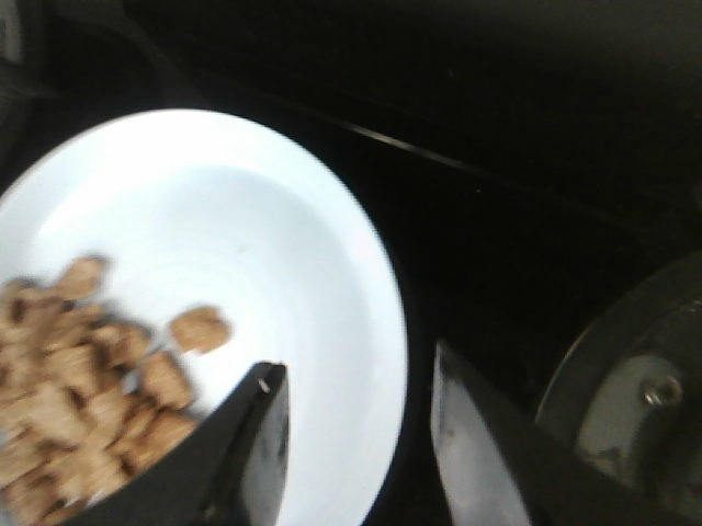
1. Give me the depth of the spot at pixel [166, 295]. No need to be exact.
22 centimetres
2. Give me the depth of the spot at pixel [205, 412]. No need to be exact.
20 centimetres
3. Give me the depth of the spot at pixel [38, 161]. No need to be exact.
25 centimetres
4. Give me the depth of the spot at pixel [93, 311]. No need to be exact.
22 centimetres
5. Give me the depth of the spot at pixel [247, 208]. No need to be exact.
21 centimetres
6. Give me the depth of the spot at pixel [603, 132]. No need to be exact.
20 centimetres
